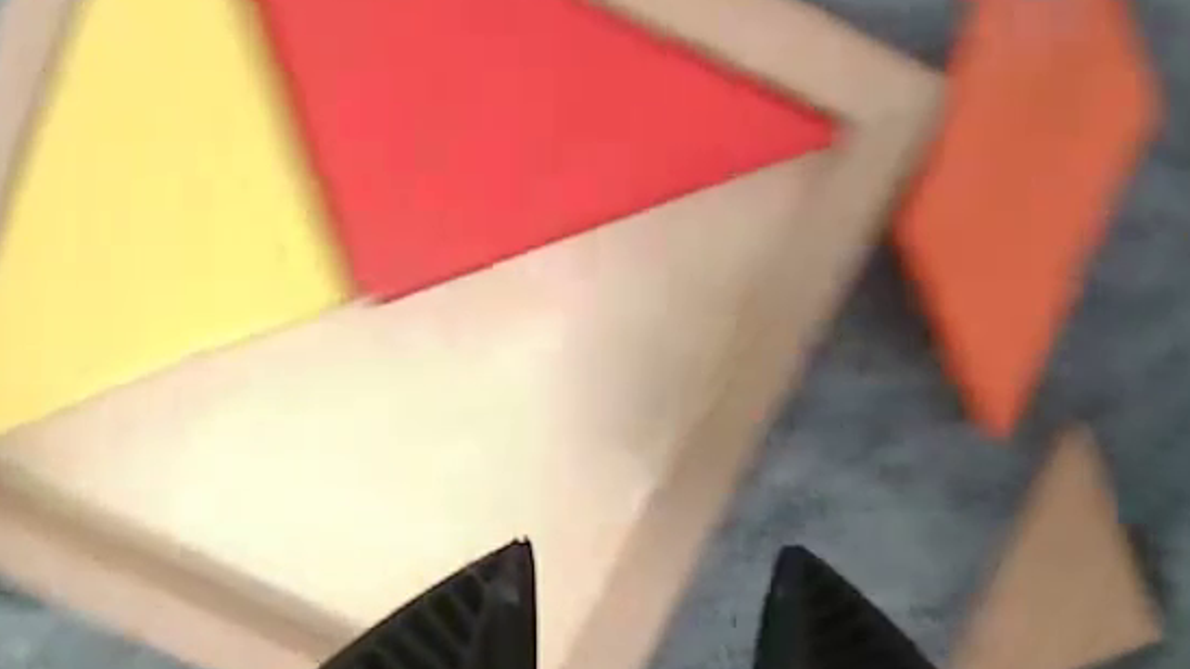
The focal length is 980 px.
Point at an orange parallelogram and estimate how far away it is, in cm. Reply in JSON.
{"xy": [1032, 140], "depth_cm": 13.4}
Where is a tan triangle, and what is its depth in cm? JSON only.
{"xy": [1054, 583], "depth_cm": 14.7}
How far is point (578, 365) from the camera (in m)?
0.147
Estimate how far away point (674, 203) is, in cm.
14.2
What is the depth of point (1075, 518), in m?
0.145
